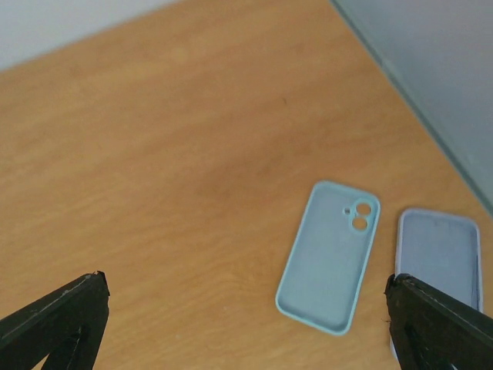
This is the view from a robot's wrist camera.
Given the gripper's current pointing direction, how far ahead of the fingertips is the light blue phone case at <324, 271> (inches)? Use a full sentence.

In the pointing direction, the distance still to close between the jaws and the light blue phone case at <324, 271> is 7.0 inches.

Is the gripper to the left of the light blue phone case at <324, 271> in the image?

yes

